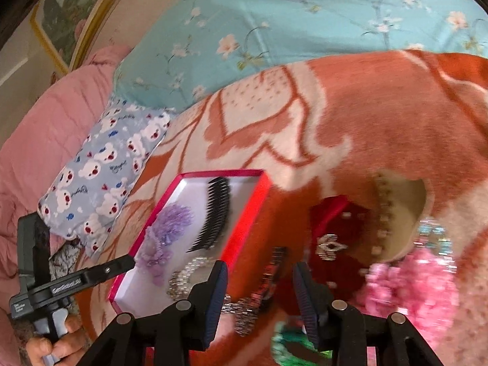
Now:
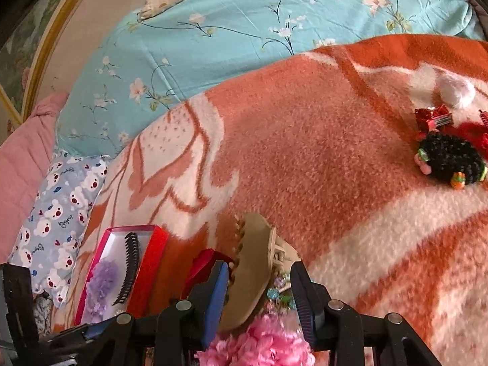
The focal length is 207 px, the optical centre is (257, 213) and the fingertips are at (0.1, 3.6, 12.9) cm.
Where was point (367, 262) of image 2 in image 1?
[475, 218]
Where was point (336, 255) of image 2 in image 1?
[454, 211]
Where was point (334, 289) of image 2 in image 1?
[455, 235]
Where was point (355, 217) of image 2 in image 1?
[464, 186]
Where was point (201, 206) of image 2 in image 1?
[307, 161]
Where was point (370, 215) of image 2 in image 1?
[473, 186]
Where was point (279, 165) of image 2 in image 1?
[394, 138]
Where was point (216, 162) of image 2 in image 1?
[321, 125]
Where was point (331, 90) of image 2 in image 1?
[427, 88]
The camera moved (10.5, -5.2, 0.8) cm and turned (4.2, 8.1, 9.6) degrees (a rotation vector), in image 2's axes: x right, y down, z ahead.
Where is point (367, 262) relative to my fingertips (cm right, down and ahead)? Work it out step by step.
Same point in image 1: (475, 218)
Lens distortion: too large to triangulate
Depth by eye ≈ 12.6 cm
Right of the camera ≈ 7.7 cm
Down from the camera ≈ 3.4 cm
Offset = (right, down, depth) − fingertips = (7.7, 3.4, 12.6) − (0.1, 3.6, 12.9) = (7.6, -0.2, -0.3) cm
Would closing now pinch that exact spot? no
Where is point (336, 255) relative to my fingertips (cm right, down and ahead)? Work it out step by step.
Same point in image 1: (454, 211)
Lens distortion: too large to triangulate
Depth by eye ≈ 14.3 cm
Right of the camera ≈ 5.9 cm
Down from the camera ≈ 3.2 cm
Offset = (right, down, depth) − fingertips = (5.9, 3.2, 14.3) − (0.1, 3.6, 12.9) = (5.8, -0.4, 1.4) cm
Would closing now pinch that exact spot? no
